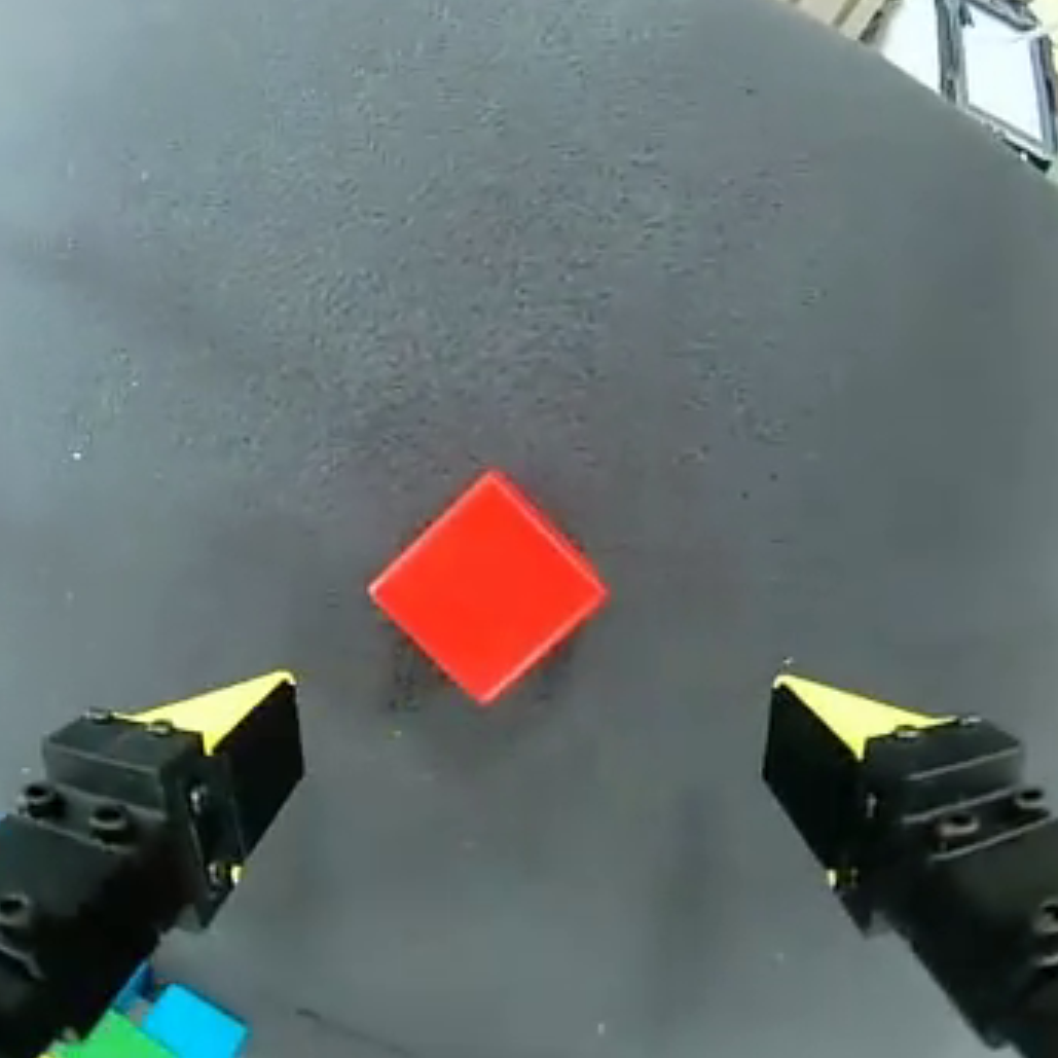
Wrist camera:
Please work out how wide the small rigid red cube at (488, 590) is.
Somewhere near 31 mm.
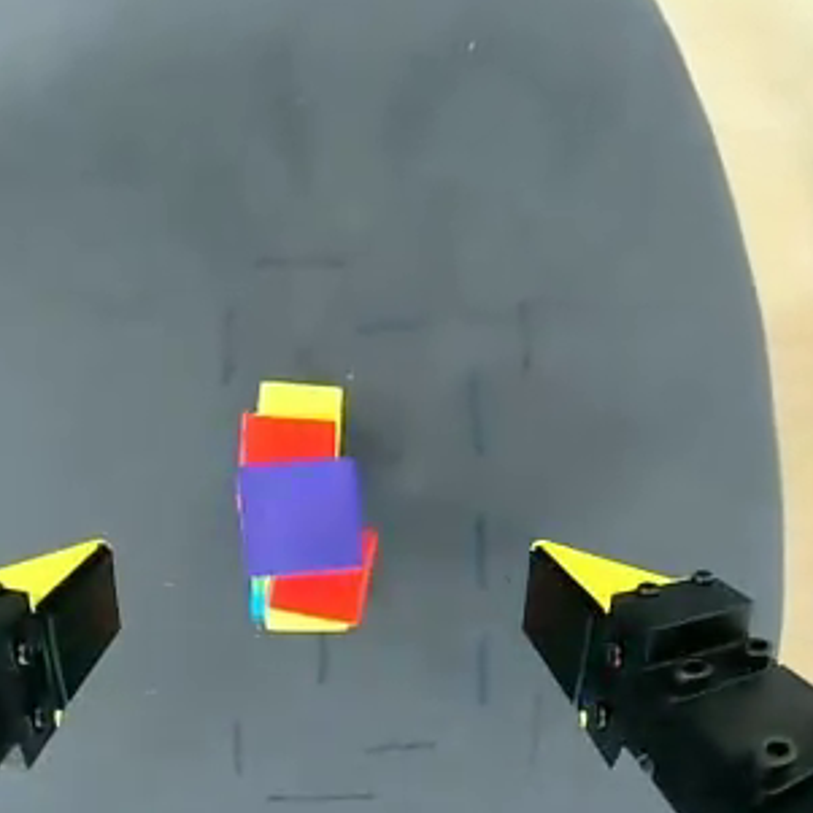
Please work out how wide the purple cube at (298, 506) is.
Somewhere near 35 mm.
